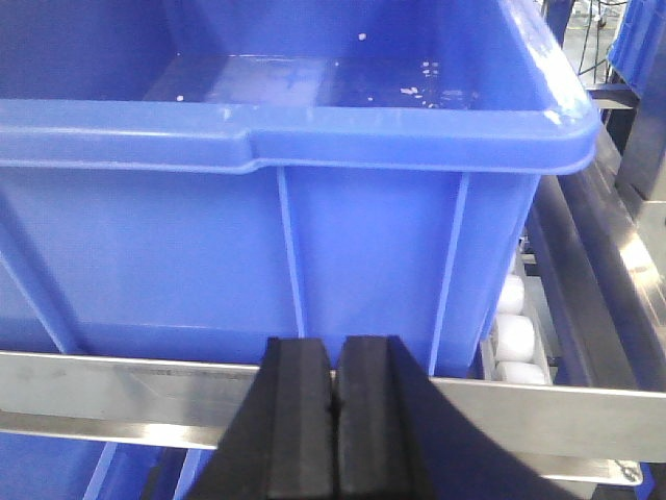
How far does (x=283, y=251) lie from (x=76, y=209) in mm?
88

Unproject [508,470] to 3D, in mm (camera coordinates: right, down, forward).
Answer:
(23, 31, 69)

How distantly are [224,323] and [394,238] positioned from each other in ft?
0.335

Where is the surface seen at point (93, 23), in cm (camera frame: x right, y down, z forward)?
(-21.5, -18.6, 45.8)

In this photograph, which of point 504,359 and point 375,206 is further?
point 504,359

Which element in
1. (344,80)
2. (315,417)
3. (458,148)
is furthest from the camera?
(344,80)

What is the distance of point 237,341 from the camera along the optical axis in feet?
0.893

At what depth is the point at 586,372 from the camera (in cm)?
35.0

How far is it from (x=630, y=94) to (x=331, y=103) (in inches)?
30.35

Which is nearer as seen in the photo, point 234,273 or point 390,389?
point 390,389

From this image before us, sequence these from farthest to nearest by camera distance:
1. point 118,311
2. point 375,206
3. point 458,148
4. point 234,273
point 118,311 → point 234,273 → point 375,206 → point 458,148

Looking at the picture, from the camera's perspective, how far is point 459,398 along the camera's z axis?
0.272 m

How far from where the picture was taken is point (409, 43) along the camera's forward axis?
610 mm

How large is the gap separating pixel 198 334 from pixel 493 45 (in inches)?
8.51

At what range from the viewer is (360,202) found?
20.7 centimetres

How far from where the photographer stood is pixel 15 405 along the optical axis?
30.7 cm

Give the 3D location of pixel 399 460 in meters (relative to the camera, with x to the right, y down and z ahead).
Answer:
(0.009, 0.034, 0.077)

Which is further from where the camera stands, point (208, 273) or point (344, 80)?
point (344, 80)

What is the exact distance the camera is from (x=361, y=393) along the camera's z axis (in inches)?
3.66

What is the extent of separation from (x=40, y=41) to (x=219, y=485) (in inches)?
16.58

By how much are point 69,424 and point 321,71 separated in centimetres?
43.7

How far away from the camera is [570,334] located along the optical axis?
0.376 m

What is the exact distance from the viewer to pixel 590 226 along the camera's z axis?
37.2 centimetres
